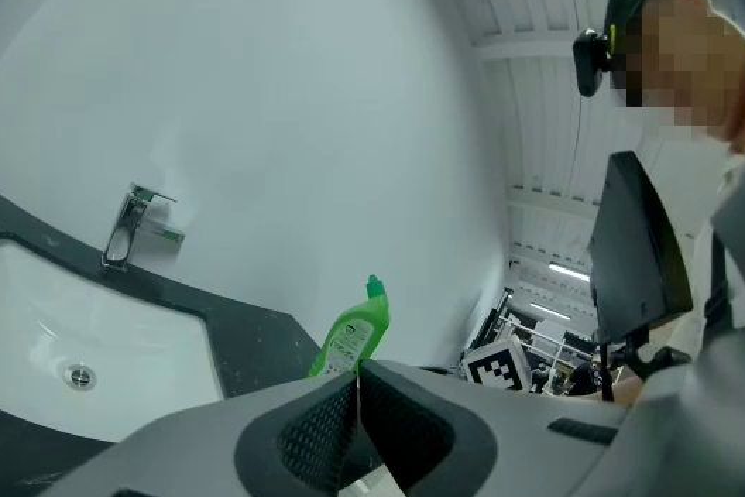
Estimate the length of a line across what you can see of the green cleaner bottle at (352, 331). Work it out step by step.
Real size ~ 8.4 cm
Edges: (335, 320), (376, 348)
Size in the image = sqrt((376 - 335)**2 + (348 - 320)**2) = 50 px
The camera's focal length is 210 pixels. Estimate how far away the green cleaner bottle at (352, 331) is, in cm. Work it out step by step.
Distance from the camera = focal length * real size / size in the image = 210 * 8.4 / 50 = 35.3 cm
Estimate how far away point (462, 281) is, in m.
1.769
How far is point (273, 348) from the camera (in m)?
0.412
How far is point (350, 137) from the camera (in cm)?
62.0
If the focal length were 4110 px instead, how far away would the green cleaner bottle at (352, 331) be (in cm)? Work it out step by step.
Distance from the camera = focal length * real size / size in the image = 4110 * 8.4 / 50 = 690.5 cm
